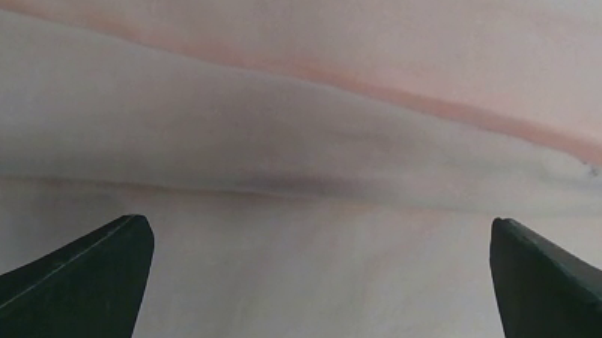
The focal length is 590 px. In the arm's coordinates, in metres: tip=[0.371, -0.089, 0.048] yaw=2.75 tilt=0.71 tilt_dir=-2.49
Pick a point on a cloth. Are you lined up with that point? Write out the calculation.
Cloth: at (289, 27)
Where the gripper would land if it went straight down: (274, 184)
Offset right in the image ≈ 0.006 m
Offset up in the image ≈ 0.048 m
Image right, in the arm's axes = (cos(yaw), sin(yaw)) = (cos(2.75), sin(2.75)) = (-0.924, 0.382)
Image up, in the arm's axes = (-sin(yaw), cos(yaw)) = (-0.382, -0.924)
Move = offset right × image right + offset up × image up = 0.006 × (-0.924, 0.382) + 0.048 × (-0.382, -0.924) = (-0.024, -0.042) m
Target = tip + move = (0.371, -0.089) + (-0.024, -0.042) = (0.347, -0.131) m
Distance to move = √((-0.024)² + (-0.042)²) = 0.048 m
Lined up (within 0.02 m)? 0.048 ≥ 0.02, so no
